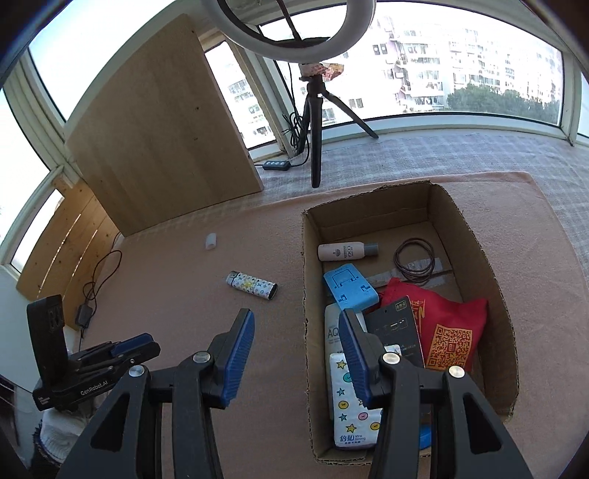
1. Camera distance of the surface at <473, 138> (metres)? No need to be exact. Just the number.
0.33
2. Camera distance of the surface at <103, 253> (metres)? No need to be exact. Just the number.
0.60
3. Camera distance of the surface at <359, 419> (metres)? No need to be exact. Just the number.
0.12
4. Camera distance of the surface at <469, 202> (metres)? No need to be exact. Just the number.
0.26
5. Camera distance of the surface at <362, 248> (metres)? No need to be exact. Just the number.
0.26
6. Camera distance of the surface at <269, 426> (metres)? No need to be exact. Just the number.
0.20
